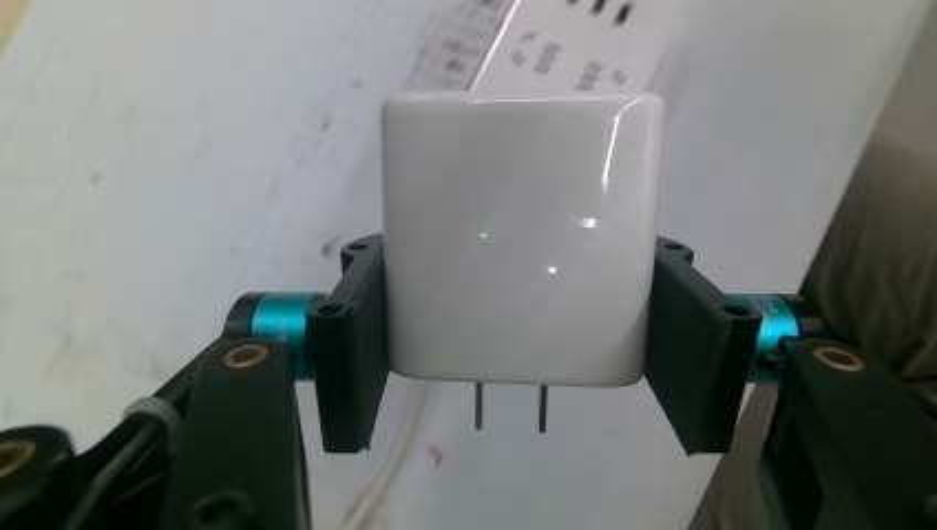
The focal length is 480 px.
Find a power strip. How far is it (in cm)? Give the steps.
Position in the image: (573, 45)
Endpoints: (493, 47), (666, 47)
Apparent span = 666 - 493 = 173 px
Physical span ≈ 9.3 cm
Distance = focal length * physical span / apparent span = 480 * 9.3 / 173 = 25.8 cm
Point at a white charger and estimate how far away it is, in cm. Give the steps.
Position in the image: (522, 173)
Endpoints: (519, 382), (522, 97)
Apparent span = sqrt((522 - 519)^2 + (382 - 97)^2) = 285 px
Physical span ≈ 5.4 cm
Distance = focal length * physical span / apparent span = 480 * 5.4 / 285 = 9.1 cm
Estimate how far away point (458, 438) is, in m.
0.278
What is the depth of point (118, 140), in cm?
29.7
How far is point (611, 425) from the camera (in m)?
0.275
